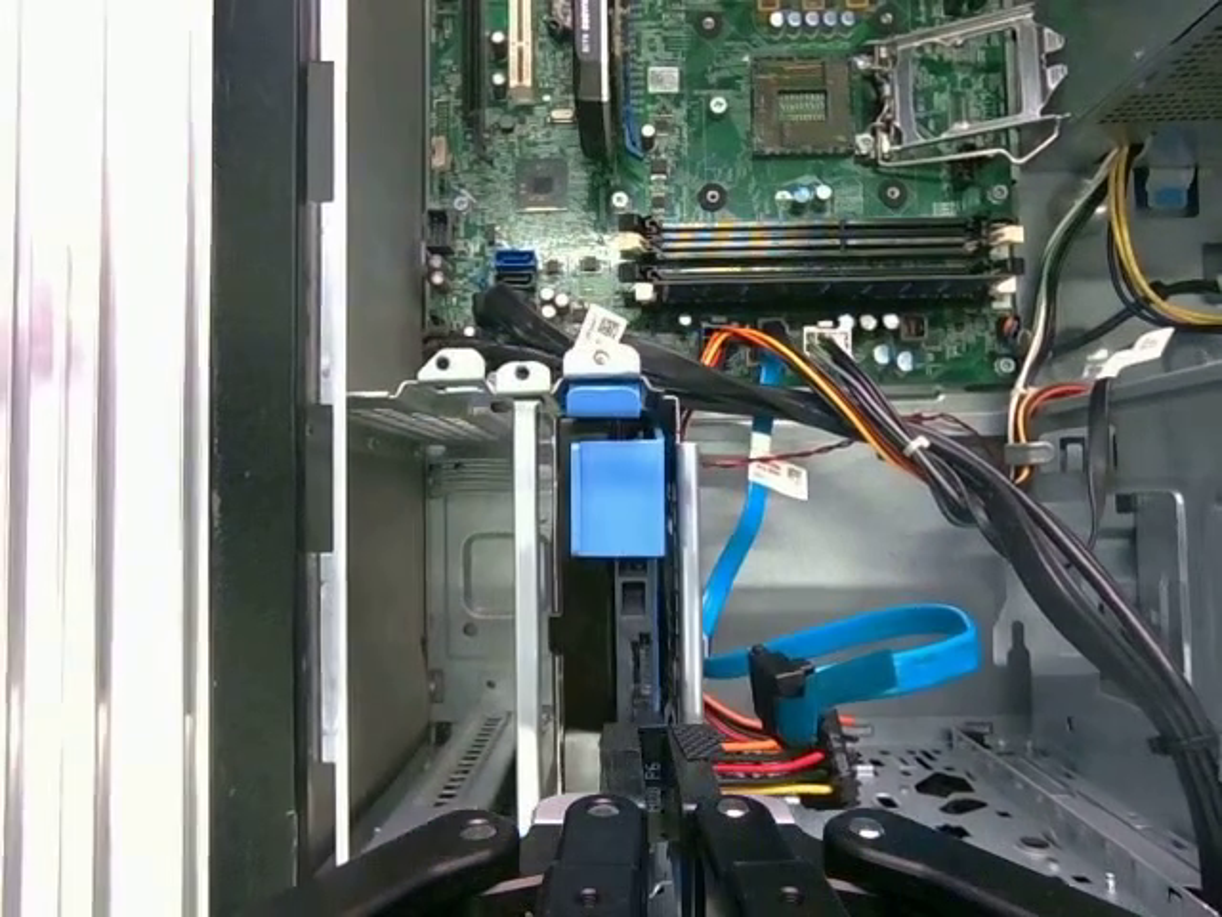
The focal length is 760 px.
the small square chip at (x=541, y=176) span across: 2.2 cm
